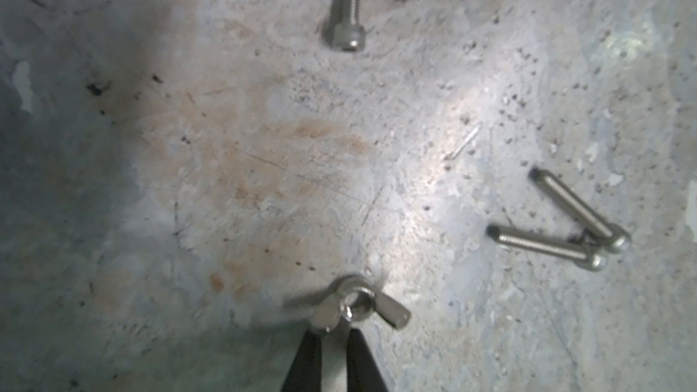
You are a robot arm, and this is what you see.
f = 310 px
How far forward along the gripper's pointing direction does the silver screw at column 614, row 238 sit relative to the gripper's fingertips? Measure in cm. Reply in plain English. 1.6 centimetres along the approach axis.
Lateral shift needed to align the end effector with the silver screw at column 614, row 238? Measure in cm. Reply in plain English. It's 9.0 centimetres right.
How far should the fingers shift up or down, in the wrist frame, to be in line with the silver screw at column 614, row 238? Measure in cm. Reply in plain English. Moving 2.2 centimetres up aligns it.
